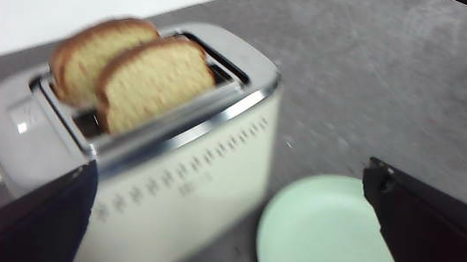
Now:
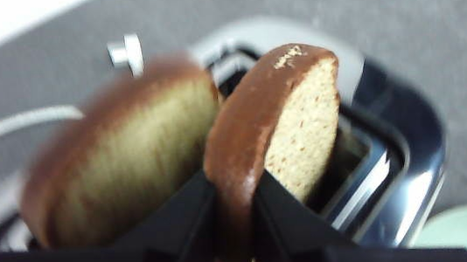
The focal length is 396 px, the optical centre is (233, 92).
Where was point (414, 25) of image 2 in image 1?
[350, 74]
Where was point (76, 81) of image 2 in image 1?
hidden
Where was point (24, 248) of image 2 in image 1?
[44, 89]
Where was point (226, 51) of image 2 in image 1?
[176, 33]
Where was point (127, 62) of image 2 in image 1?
hidden
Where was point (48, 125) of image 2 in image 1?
hidden
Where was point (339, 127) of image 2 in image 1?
[223, 70]
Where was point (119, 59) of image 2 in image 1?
hidden
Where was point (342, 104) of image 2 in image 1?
[229, 61]
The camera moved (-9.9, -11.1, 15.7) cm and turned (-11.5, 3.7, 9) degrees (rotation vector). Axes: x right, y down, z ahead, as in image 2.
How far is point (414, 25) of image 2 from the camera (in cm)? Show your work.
In image 1: (350, 74)
Lens distortion: small
Without the rotation = (350, 74) rotated by (11.5, -3.7, -9) degrees = (316, -23)
Shift in x = 316 - 414 = -98 px
Pixels from centre = 316 - 233 = 83 px
Depth = (focal length * move right - pixels from centre * move ahead) / shift = (396 * (-9.9) - 83 * 15.7) / (-98) = (-3920.4 - 1303.1) / (-98) = -5223.5 / (-98) = 53.3 cm
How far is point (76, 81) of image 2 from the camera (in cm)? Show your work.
In image 1: hidden, so can't triangulate
Estimated depth: about 48.4 cm
